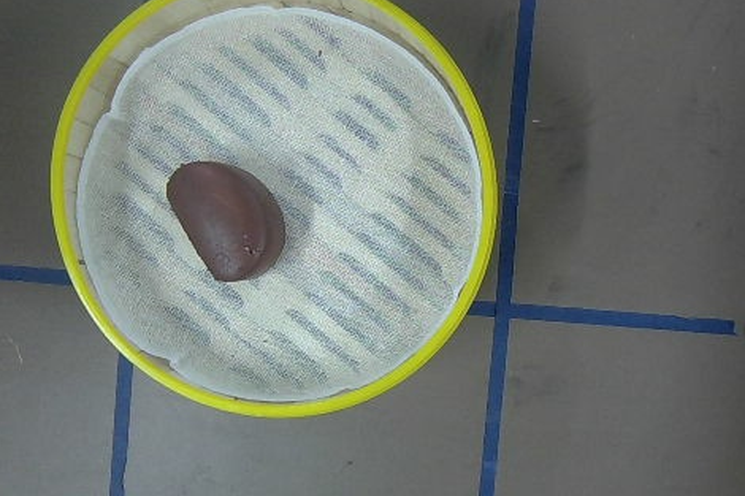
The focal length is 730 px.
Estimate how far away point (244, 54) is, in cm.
38.7
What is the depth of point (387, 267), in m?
0.400
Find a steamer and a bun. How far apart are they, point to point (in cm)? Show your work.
Steamer: at (349, 295), depth ≈ 40.4 cm
Bun: at (227, 219), depth ≈ 35.8 cm
Difference in the image plane ≈ 6.5 cm
Depth difference = 40.4 - 35.8 = 4.6 cm
Total distance = sqrt(difference in the image plane^2 + depth difference^2) = sqrt(6.5^2 + 4.6^2) = 8.0 cm
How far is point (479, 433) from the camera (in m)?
0.486
